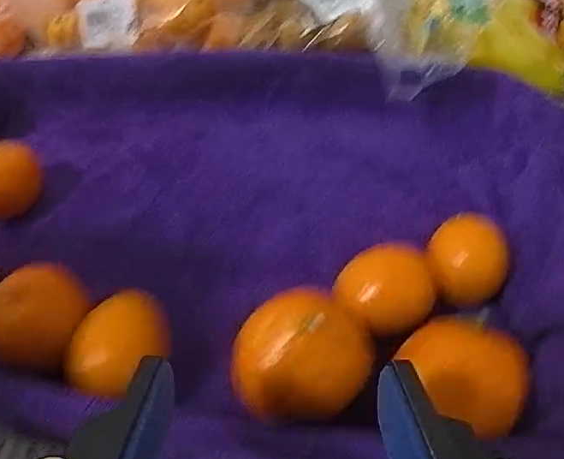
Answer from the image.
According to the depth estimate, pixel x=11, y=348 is 17.0 centimetres from the camera.
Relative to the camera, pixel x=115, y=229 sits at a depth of 23.6 centimetres.
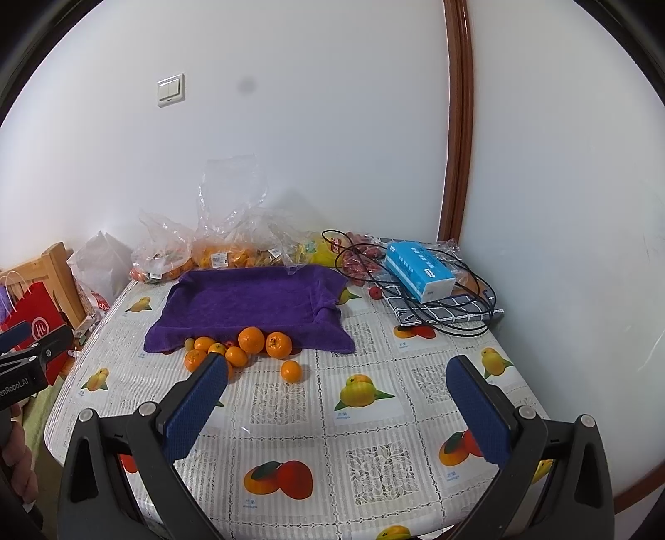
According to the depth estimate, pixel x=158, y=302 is 50.8 centimetres from the camera.
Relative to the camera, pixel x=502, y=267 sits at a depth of 51.8 centimetres.
